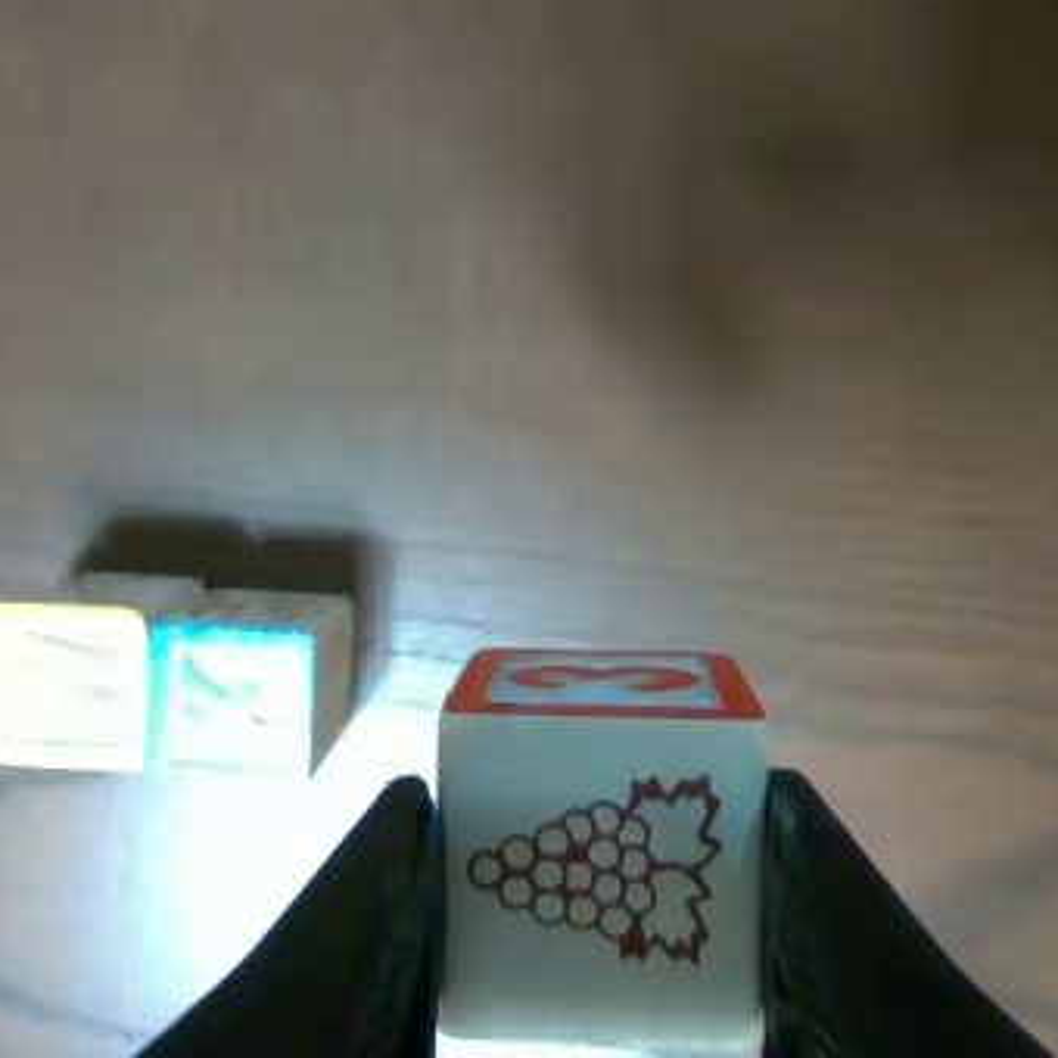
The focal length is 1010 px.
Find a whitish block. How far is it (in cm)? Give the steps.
Position in the image: (602, 745)
Opposite edges: (446, 847), (760, 847)
Size in pixels = 760 − 446 = 314 px
True size ≈ 2.7 cm
Distance from the camera = focal length × true size ÷ size in pixels = 1010 × 2.7 ÷ 314 = 8.7 cm
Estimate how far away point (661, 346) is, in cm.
20.5
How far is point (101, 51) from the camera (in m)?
0.200
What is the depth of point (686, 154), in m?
0.201
